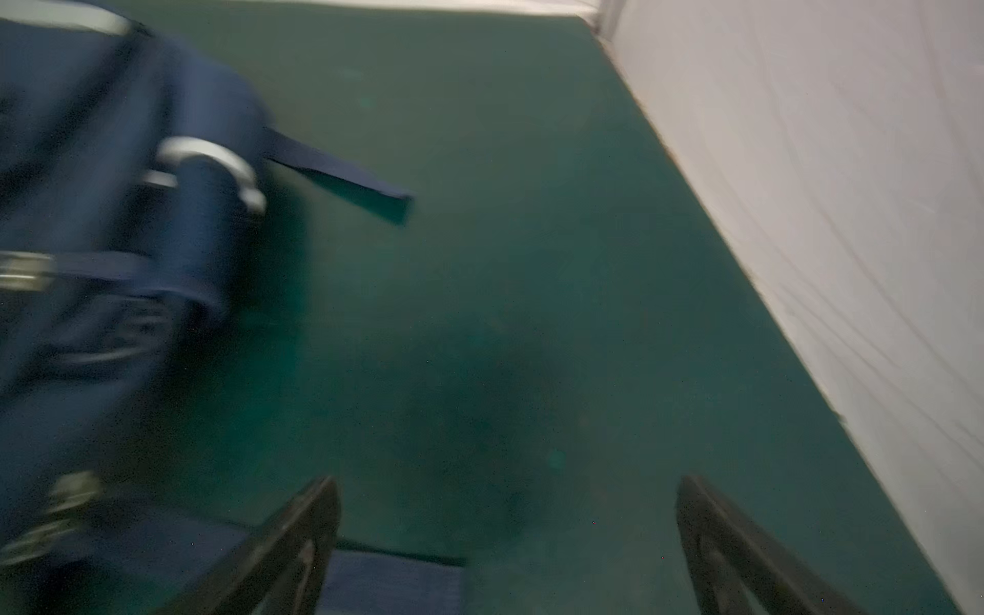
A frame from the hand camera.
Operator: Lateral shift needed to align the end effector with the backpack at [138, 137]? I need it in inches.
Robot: left: 7.8 inches
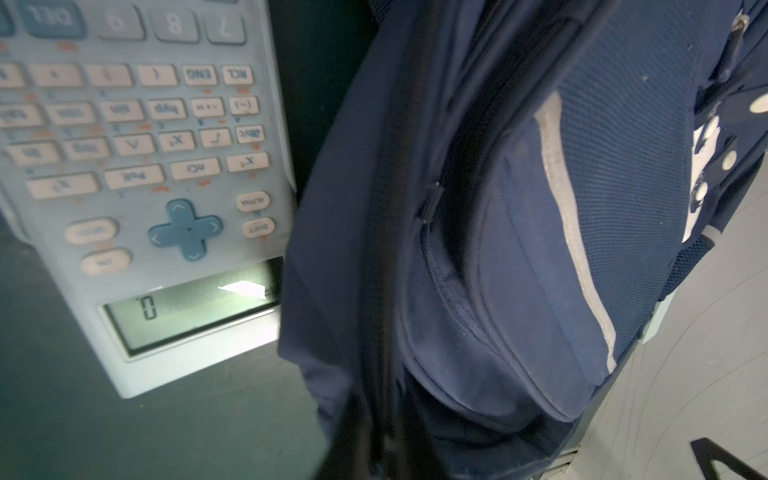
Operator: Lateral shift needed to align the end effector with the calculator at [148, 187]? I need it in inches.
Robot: left: 3.0 inches
